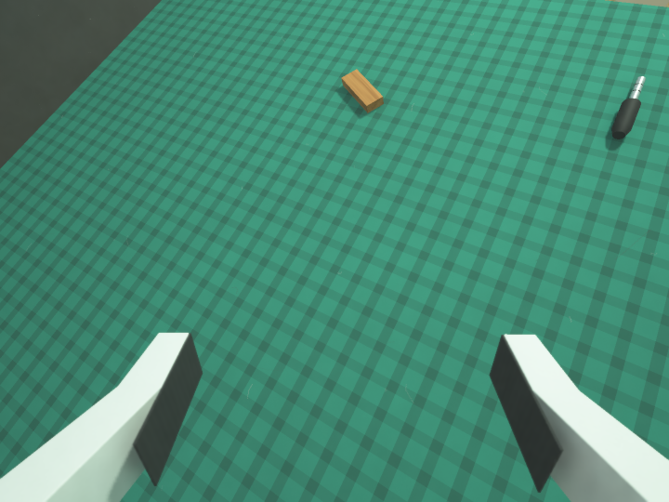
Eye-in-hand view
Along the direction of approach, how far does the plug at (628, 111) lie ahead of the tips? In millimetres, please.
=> 237 millimetres
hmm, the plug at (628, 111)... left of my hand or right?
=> Right
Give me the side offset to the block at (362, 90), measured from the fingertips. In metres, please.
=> 0.018 metres right
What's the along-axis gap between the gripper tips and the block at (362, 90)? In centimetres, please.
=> 31.5 centimetres
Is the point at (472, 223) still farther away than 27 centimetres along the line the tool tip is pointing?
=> No
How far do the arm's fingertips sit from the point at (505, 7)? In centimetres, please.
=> 43.2 centimetres
